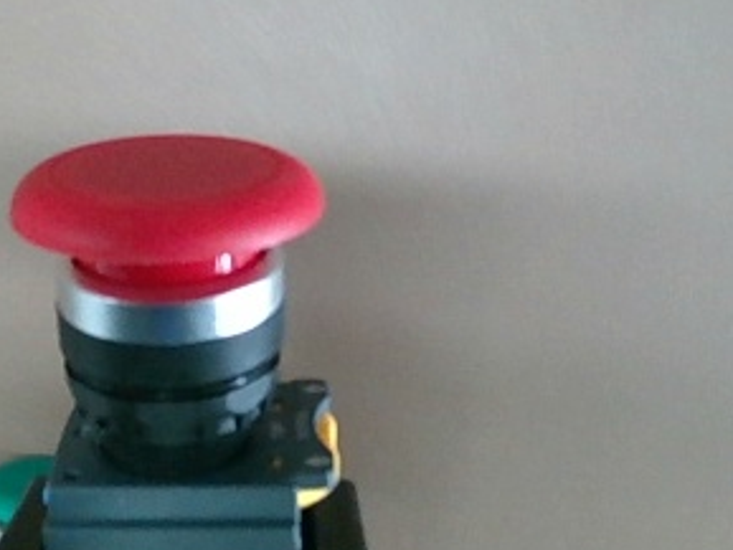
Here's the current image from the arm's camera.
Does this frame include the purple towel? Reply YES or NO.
NO
Out of the surface at column 569, row 97 and the surface at column 67, row 211, which is closer in?
The surface at column 67, row 211
How far from the surface at column 346, row 495 is the surface at column 549, row 89? Roughly is fine.
Approximately 18 centimetres
Depth to the red button at column 171, row 307, please. Roughly is fine.
Approximately 12 centimetres
